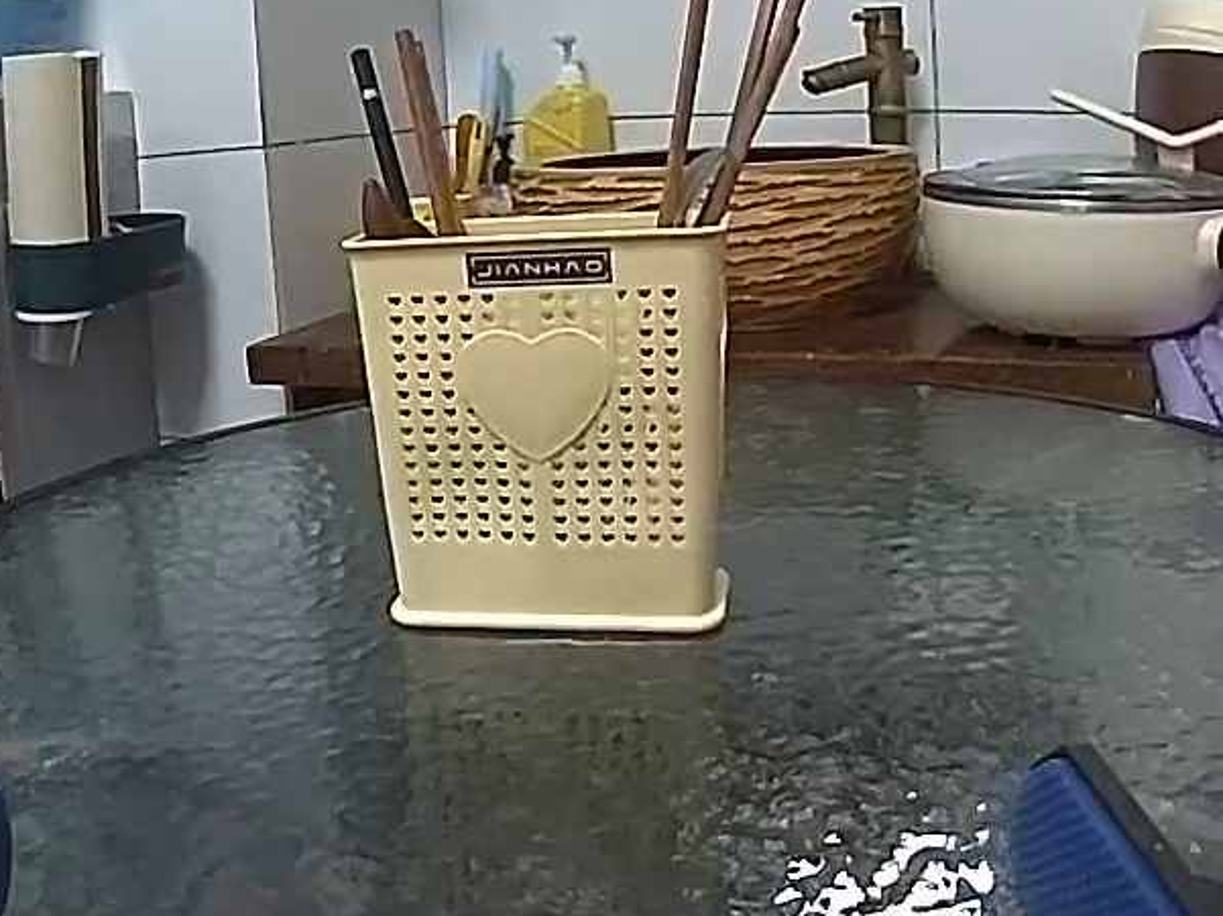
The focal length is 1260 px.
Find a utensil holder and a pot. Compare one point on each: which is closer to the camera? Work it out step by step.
Utensil holder: pixel (546, 361), depth ~ 46.1 cm
Pot: pixel (1032, 243), depth ~ 89.1 cm
Comparison: 46.1 < 89.1
Answer: utensil holder
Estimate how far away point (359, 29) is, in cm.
132.9
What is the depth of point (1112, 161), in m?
0.967
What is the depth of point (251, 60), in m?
1.167
